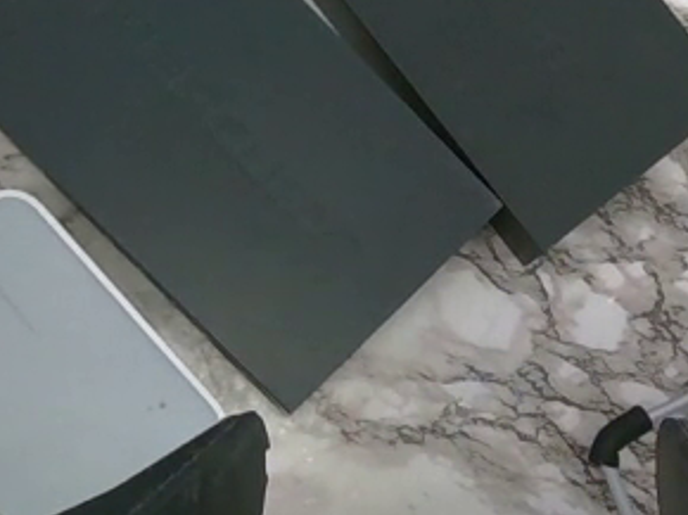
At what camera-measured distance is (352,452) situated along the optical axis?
314 millimetres

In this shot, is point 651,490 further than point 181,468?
Yes

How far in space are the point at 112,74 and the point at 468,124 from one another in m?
0.114

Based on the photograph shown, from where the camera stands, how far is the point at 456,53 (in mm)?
322

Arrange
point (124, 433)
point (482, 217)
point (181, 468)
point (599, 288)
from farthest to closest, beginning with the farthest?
1. point (599, 288)
2. point (482, 217)
3. point (124, 433)
4. point (181, 468)

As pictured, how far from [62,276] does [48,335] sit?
18mm

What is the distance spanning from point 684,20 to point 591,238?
0.330ft

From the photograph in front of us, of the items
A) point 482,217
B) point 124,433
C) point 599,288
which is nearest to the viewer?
point 124,433

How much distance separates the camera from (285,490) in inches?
12.19

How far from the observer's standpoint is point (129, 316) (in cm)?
29.6

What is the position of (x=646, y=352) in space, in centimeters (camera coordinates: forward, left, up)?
(33.0, -11.1, -3.5)

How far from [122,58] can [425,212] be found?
0.106 m

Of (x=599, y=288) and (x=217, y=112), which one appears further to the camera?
(x=599, y=288)

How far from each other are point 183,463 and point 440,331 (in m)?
0.208

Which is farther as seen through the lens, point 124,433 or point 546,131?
point 546,131

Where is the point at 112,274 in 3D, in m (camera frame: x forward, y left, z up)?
(0.317, 0.073, -0.006)

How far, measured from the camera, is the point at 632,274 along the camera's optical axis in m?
0.336

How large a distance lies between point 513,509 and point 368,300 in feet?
0.293

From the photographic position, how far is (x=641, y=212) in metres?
0.341

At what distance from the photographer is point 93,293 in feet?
0.973

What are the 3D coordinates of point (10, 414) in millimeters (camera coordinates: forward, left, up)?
(288, 96, -46)

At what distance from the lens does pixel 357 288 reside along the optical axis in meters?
0.304

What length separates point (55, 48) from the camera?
30.9 centimetres
